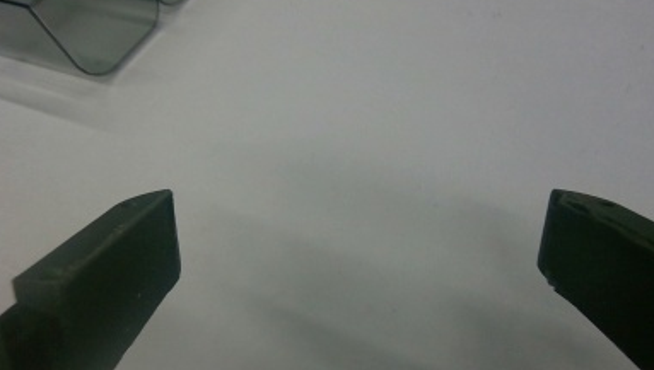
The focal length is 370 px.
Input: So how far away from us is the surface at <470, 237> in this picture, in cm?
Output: 12.7
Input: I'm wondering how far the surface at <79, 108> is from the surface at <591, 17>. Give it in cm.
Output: 25.3
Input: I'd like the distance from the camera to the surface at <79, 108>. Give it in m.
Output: 0.175
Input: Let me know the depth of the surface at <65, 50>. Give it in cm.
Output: 15.8
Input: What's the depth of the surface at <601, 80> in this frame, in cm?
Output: 15.9
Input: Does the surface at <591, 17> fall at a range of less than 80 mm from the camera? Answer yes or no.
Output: no
